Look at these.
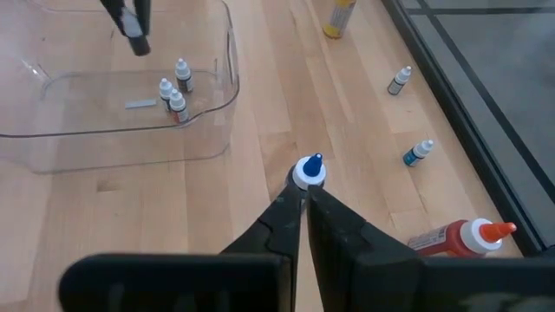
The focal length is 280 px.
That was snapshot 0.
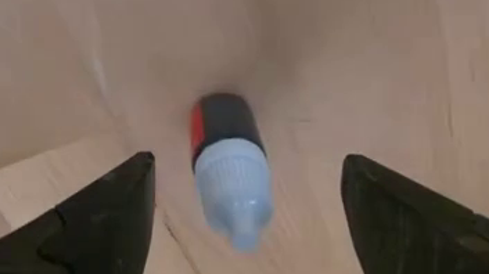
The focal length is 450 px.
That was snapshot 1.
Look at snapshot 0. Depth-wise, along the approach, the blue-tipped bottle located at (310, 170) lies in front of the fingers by 12 centimetres.
